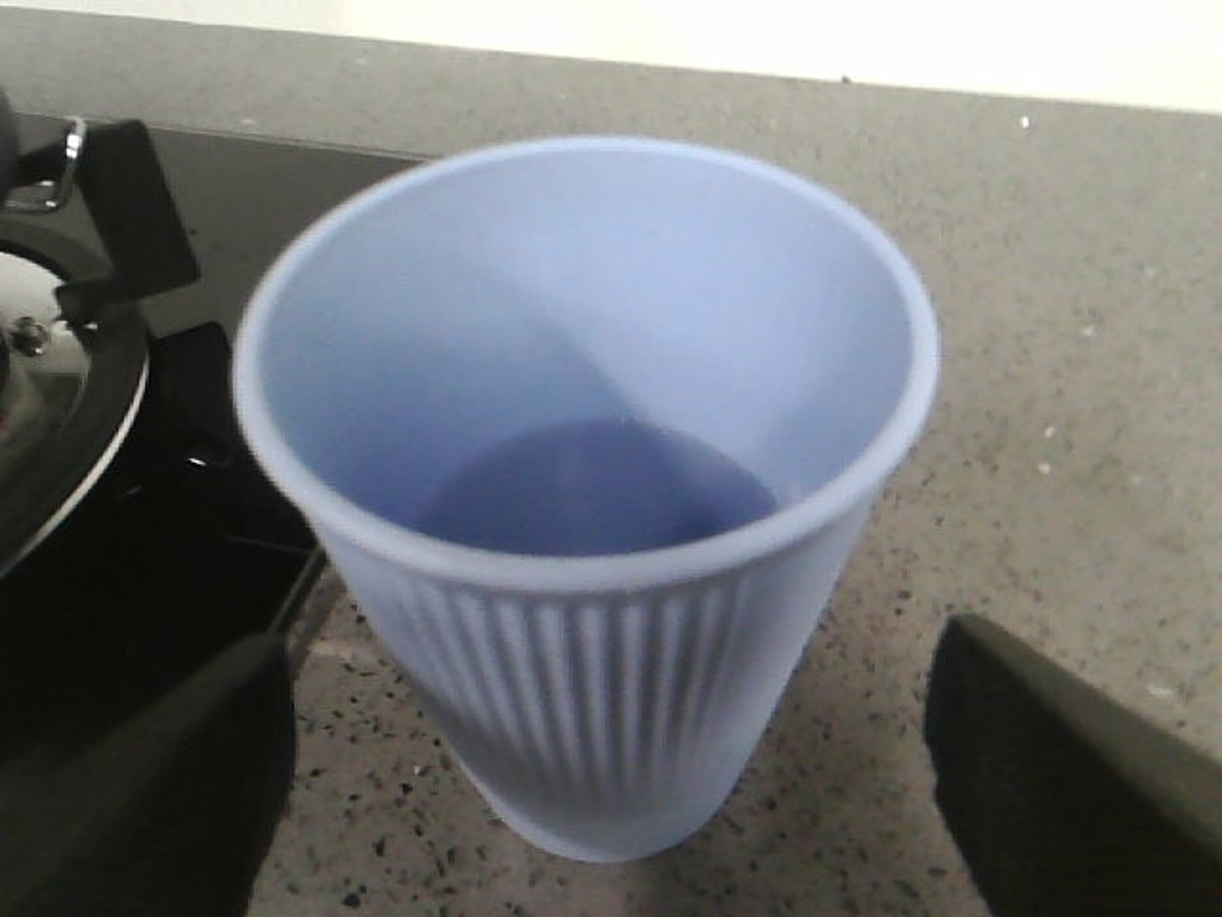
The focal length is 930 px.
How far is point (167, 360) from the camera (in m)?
0.26
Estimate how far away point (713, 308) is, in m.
0.14
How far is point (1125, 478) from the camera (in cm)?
23.3
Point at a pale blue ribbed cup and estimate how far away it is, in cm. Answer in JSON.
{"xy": [503, 295], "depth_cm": 14.6}
